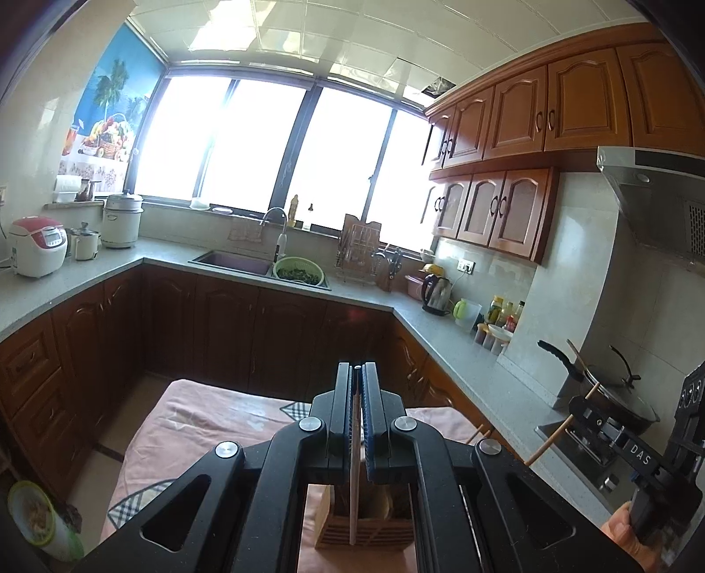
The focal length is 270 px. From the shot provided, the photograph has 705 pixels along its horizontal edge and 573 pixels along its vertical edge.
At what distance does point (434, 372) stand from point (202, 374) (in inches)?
49.94

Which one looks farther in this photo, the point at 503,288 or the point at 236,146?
the point at 236,146

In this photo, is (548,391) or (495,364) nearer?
(548,391)

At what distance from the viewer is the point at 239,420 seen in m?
0.474

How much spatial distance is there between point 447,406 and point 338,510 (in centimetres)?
73.6

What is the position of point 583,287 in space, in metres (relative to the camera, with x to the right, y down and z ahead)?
(0.796, -0.049, 0.704)

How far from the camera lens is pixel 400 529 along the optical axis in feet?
0.839

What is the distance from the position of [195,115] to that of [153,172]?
564 mm

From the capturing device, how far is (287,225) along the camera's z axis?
171.6 cm

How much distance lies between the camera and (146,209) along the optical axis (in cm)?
149.3

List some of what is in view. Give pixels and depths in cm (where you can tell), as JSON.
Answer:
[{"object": "sink", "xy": [233, 262], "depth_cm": 158.0}, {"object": "rice cooker", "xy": [37, 244]}, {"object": "speckled U-shaped counter", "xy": [463, 348], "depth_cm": 111.8}, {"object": "chopstick", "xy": [354, 480]}, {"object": "wok", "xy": [617, 396]}]

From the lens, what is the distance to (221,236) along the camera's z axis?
65.58 inches

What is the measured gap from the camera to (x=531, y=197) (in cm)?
94.3

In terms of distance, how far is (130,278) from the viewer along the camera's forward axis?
3.276ft

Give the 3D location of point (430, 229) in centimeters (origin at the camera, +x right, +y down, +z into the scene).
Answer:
(51.7, -50.3, 181.5)

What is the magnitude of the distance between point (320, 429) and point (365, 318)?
1.397 meters

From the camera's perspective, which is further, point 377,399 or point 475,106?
point 475,106

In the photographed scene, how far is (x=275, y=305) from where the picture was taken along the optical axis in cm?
133.9
